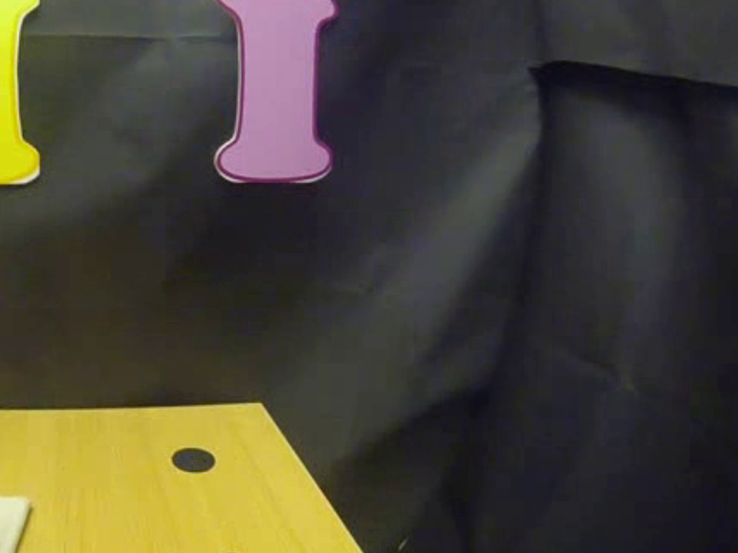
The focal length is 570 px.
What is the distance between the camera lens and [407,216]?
0.804m

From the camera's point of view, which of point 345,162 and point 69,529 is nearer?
point 69,529

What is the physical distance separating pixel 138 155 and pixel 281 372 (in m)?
0.412

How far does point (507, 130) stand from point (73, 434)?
796 millimetres

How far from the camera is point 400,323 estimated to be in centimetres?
82.7

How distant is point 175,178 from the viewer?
64.1 centimetres

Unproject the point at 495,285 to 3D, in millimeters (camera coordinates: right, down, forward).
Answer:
(200, 10, 841)

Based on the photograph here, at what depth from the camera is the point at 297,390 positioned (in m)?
0.820

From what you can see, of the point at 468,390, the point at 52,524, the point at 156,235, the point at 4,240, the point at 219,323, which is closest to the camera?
the point at 52,524

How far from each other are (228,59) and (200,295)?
355mm

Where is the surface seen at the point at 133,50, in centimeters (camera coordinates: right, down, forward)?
(-24.8, -31.9, 57.9)

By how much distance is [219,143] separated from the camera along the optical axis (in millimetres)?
658

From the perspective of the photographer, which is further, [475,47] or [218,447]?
[475,47]

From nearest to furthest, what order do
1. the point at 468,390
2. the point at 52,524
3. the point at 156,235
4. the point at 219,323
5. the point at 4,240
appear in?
the point at 52,524
the point at 4,240
the point at 156,235
the point at 219,323
the point at 468,390

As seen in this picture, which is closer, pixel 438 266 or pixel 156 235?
pixel 156 235

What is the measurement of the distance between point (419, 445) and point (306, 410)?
212 mm

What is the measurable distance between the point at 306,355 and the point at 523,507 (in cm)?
42.2

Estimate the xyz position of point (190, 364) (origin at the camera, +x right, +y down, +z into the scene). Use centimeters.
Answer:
(-25.0, 14.2, 74.1)

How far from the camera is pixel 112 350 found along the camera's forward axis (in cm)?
67.1

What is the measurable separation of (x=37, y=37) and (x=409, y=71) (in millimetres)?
493

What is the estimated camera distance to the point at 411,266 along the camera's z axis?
81.5 centimetres

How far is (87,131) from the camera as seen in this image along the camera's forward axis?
572 mm

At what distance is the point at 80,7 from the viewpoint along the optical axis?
21.06 inches
